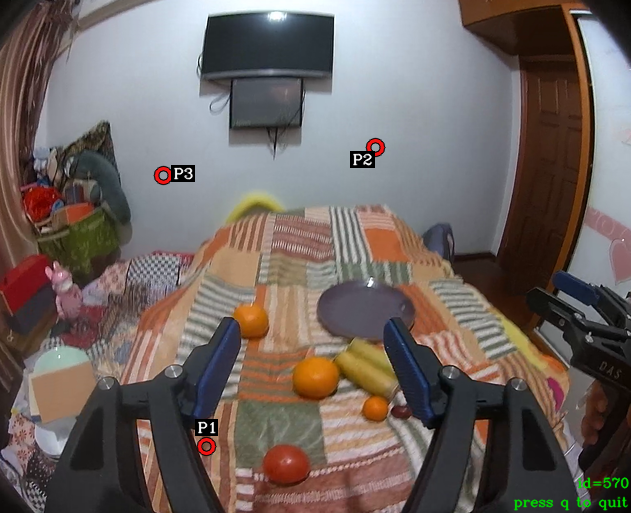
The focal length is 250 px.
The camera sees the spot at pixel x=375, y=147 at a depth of 144.3cm.
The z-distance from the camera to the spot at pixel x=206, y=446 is 21.9cm.
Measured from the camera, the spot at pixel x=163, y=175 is 125.9cm away.
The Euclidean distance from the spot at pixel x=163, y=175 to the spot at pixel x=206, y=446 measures 148.3cm.
